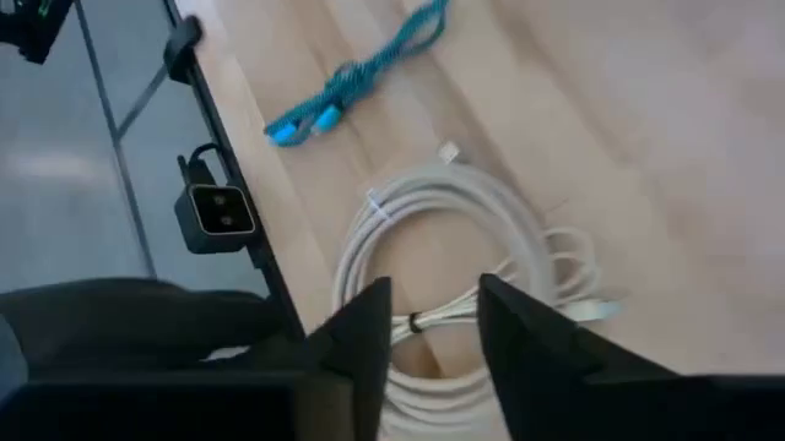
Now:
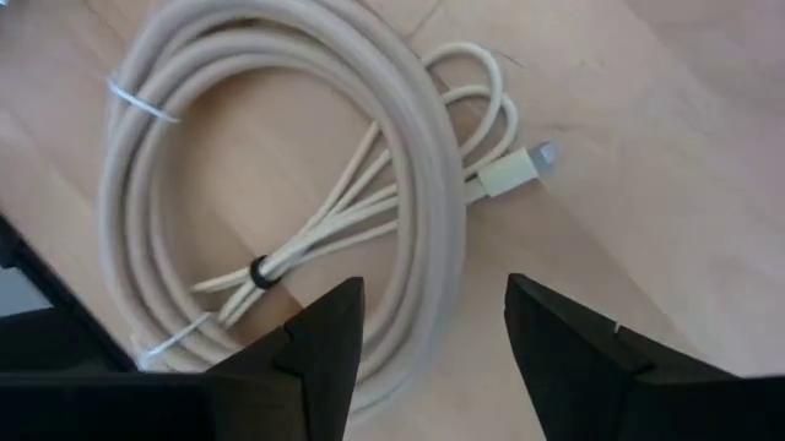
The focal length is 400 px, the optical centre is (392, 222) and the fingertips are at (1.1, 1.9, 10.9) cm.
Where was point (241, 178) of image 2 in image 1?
[417, 263]
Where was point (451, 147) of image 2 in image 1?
[551, 286]
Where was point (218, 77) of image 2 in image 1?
[424, 208]
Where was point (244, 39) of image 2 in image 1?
[445, 196]
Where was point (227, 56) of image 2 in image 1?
[432, 200]
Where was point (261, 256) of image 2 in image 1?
[417, 312]
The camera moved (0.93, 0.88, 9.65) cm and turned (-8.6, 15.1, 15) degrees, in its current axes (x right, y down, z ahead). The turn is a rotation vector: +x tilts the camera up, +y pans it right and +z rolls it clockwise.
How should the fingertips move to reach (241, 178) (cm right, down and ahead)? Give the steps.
Match in image 1: (417, 263)
Lens distortion: small
With the camera's turn undone = (417, 263) rotated by (8.6, -15.1, -15) degrees = (314, 209)
Disparity in x = 314 - 241 = 73 px
Pixels from centre = 314 - 392 = -78 px
Depth = (focal length * move right - pixels from centre * move ahead) / disparity = (400 * 0.93 - (-78) * 9.65) / 73 = (372 - (-752.7)) / 73 = 1124.7 / 73 = 15.4 cm
Right of the camera = (x - centre x) * depth / focal length = (241 - 392) * 15.4 / 400 = -5.8 cm
Down from the camera = (y - centre y) * depth / focal length = (178 - 222) * 15.4 / 400 = -1.7 cm
From the fingertips = (right, down, depth) - fingertips = (-5.8, -1.7, 15.4) - (1.1, 1.9, 10.9) = (-6.9, -3.6, 4.5) cm
If I closed now, would that point be between the fingertips? no
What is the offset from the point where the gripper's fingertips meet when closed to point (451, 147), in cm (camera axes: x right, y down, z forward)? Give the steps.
Match in image 1: (551, 286)
Lens distortion: small
With the camera's turn undone = (551, 286) rotated by (8.6, -15.1, -15) degrees = (441, 197)
Disparity in y = 197 - 147 = 50 px
Pixels from centre = 197 - 222 = -25 px
Depth = (focal length * move down - pixels from centre * move ahead) / disparity = (400 * 0.88 - (-25) * 9.65) / 50 = (352 - (-241.25)) / 50 = 593.25 / 50 = 11.9 cm
Right of the camera = (x - centre x) * depth / focal length = (451 - 392) * 11.9 / 400 = 1.8 cm
Down from the camera = (y - centre y) * depth / focal length = (147 - 222) * 11.9 / 400 = -2.2 cm
From the fingertips = (right, down, depth) - fingertips = (1.8, -2.2, 11.9) - (1.1, 1.9, 10.9) = (0.7, -4.1, 1.0) cm
If I closed now, would that point be between the fingertips? no
